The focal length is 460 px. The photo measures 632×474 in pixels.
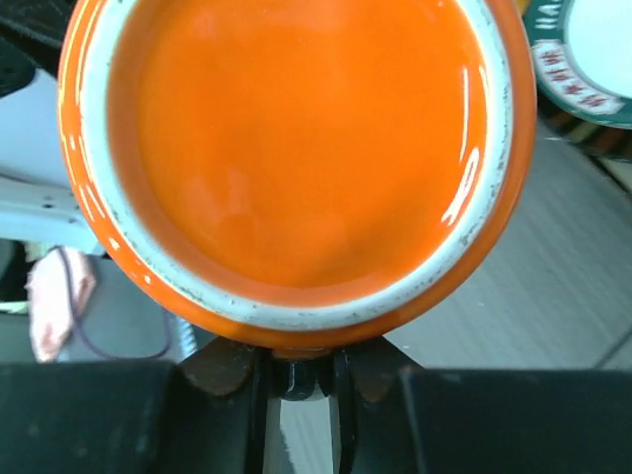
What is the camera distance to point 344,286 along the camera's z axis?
0.289 feet

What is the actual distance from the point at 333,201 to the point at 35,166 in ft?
1.586

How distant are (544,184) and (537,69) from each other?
8.8 cm

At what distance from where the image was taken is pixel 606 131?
1.033 ft

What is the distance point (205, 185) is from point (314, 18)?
0.037 m

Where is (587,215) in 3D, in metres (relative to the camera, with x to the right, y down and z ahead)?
(0.202, -0.016, 0.340)

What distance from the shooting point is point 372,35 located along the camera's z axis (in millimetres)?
85

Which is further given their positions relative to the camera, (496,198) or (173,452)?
(496,198)

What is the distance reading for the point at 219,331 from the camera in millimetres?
88

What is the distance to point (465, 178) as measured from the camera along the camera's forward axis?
0.086m

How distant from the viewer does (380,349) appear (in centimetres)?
9.0

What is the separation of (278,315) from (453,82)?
54 millimetres

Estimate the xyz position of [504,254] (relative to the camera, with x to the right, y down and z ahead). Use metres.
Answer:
(0.153, 0.014, 0.374)

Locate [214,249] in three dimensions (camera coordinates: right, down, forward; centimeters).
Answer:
(-1.9, 0.2, 8.8)

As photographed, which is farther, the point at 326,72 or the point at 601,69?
the point at 601,69

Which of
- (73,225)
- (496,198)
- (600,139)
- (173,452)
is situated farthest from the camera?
(73,225)

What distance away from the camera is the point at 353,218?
8.8cm

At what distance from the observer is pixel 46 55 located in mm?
195

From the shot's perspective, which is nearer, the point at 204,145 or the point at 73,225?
the point at 204,145

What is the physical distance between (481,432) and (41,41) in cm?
21.2

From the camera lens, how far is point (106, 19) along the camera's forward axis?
77 mm

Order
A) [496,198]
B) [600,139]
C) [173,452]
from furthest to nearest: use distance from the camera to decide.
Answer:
[600,139] > [496,198] > [173,452]

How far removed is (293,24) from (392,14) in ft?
0.059
